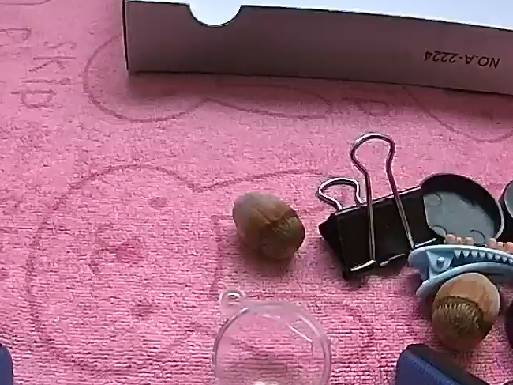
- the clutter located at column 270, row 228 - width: 2.3 cm
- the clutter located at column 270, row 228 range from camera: 17.4 cm
